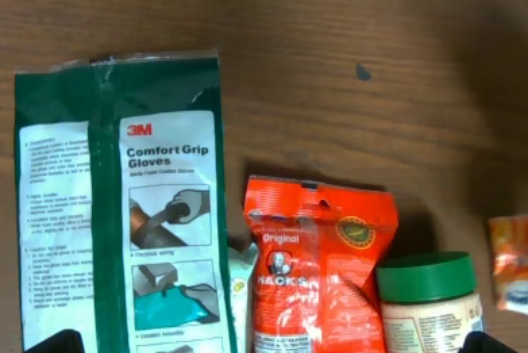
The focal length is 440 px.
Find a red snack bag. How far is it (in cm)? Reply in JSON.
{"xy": [323, 226], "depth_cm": 30.2}
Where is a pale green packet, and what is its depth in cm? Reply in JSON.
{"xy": [242, 260], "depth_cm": 29.1}
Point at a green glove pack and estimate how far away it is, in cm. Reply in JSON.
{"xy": [119, 119], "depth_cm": 28.0}
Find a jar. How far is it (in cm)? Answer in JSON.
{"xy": [431, 302], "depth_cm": 27.9}
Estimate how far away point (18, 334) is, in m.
0.283
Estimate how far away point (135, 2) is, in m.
0.318
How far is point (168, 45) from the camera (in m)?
0.320
